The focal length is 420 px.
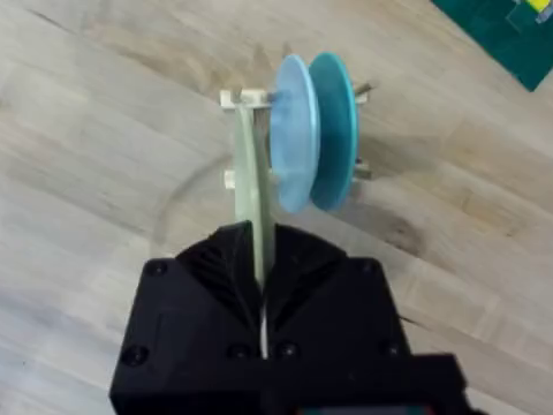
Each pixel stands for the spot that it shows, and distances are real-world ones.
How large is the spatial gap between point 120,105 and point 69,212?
0.105 m

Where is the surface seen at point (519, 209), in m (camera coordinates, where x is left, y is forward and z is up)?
(-0.227, 0.405, -0.002)

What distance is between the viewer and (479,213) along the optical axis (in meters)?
0.402

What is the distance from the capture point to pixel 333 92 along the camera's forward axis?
0.273 meters

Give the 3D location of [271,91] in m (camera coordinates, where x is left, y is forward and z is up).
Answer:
(0.005, 0.370, 0.102)

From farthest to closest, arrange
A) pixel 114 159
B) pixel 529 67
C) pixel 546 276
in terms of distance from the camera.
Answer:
pixel 546 276, pixel 529 67, pixel 114 159

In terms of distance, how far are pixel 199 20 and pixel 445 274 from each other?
32.2 centimetres

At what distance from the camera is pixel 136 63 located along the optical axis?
35.6cm

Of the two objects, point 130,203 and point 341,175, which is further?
point 130,203

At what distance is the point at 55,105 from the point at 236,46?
0.164 metres

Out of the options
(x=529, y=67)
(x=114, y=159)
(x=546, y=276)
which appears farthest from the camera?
(x=546, y=276)

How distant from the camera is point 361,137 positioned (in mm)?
383

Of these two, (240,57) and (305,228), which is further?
(305,228)

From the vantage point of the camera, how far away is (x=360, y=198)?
38.9cm

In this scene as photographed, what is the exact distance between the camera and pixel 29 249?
1.200ft

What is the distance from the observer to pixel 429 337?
41.1cm

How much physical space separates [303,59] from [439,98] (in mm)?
128

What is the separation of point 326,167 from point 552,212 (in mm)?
259

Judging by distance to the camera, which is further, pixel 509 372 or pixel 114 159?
pixel 509 372

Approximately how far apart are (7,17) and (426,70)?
362 millimetres

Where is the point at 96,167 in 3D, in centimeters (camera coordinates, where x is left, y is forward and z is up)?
(15.8, 36.3, 3.5)

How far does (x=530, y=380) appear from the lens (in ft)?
1.402

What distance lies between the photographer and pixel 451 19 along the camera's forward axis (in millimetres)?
377
